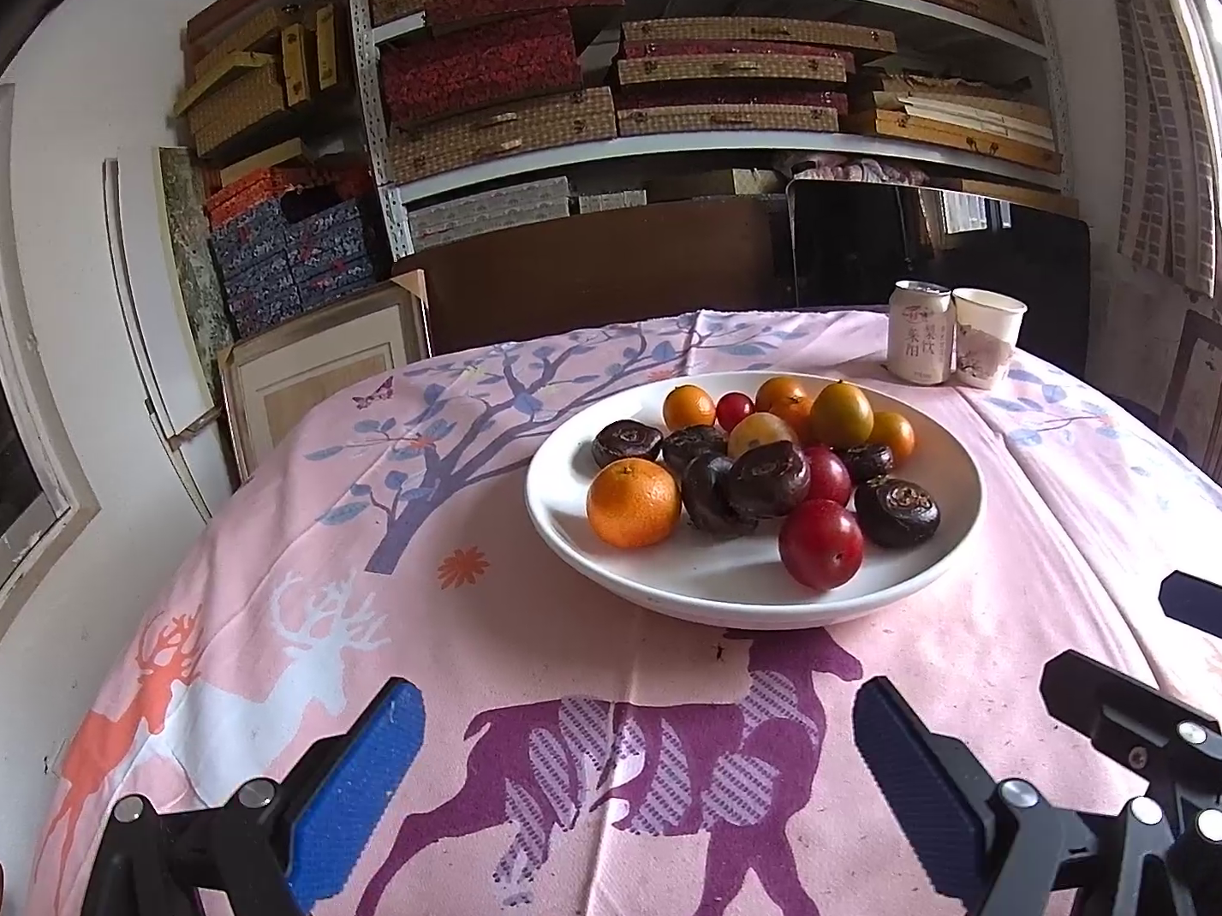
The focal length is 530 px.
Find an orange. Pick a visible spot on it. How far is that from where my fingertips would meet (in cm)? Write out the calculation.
Where the fingertips would meet: at (636, 674), depth ≈ 13.1 cm
Orange: at (633, 496), depth ≈ 24.6 cm
Forward = object depth − fingertip depth = 24.6 − 13.1 = 11.5 cm
Right of the fingertips ≈ -0.2 cm
Down from the fingertips ≈ -5.4 cm
Total distance = √(forward² + right² + down²) = √(11.5² + (-0.2)² + (-5.4)²) = 12.7 cm
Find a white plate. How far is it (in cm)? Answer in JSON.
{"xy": [694, 578], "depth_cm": 24.5}
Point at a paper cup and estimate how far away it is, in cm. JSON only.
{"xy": [989, 318], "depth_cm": 35.7}
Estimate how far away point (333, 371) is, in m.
1.100
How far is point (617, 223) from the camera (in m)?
1.046
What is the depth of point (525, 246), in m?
1.063
